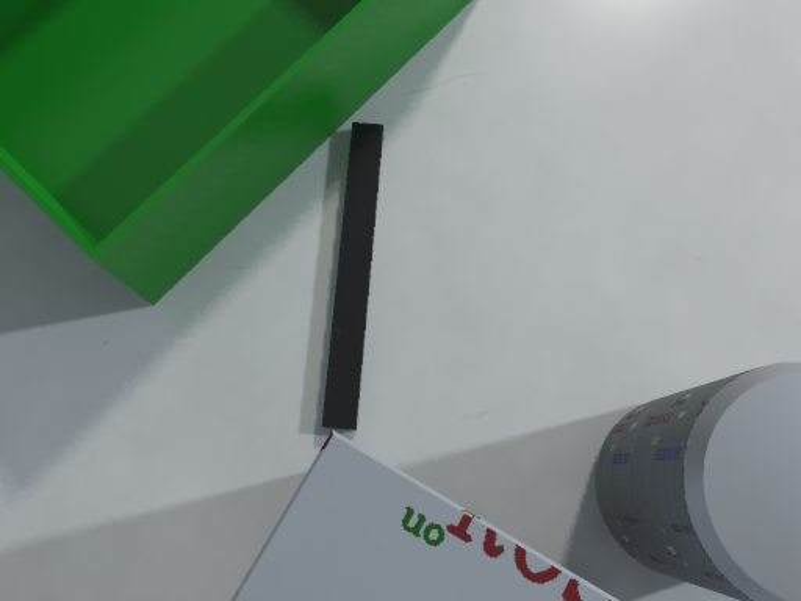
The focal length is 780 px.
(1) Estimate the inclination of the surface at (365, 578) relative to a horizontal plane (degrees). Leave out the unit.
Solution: 0
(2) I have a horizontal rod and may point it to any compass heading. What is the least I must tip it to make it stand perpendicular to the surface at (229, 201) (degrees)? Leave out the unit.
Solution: 0
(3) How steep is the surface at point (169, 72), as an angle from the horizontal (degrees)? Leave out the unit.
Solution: 0
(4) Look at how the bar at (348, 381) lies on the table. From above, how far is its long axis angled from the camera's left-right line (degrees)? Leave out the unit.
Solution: 85
